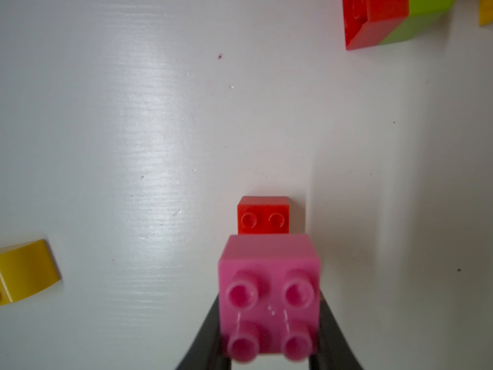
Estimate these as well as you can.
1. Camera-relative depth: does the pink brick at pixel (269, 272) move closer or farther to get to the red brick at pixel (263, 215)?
Farther.
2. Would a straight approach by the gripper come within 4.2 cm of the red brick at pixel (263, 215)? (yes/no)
Yes.
